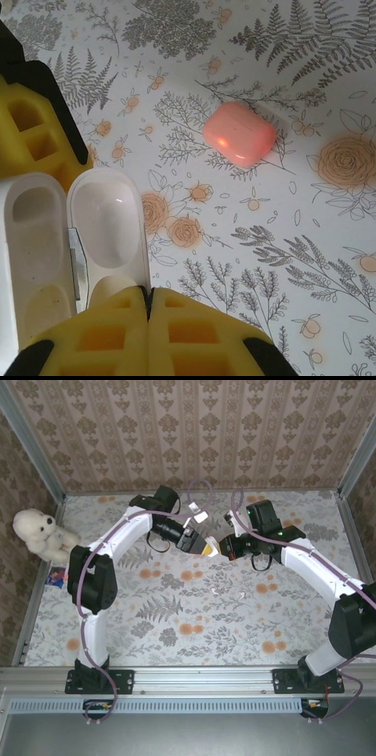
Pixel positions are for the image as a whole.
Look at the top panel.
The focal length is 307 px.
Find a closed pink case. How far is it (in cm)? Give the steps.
Location: (239, 132)
Edge pixels: (214, 113), (265, 155)
Size in the image = √((265 - 214)² + (155 - 113)²) = 66 px
True size ≈ 5.8 cm
Distance = focal length · true size / size in the image = 307 · 5.8 / 66 = 27.0 cm
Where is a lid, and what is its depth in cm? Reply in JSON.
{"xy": [106, 227], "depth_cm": 9.0}
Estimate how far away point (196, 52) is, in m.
0.323
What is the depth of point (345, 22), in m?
0.264
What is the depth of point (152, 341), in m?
0.063
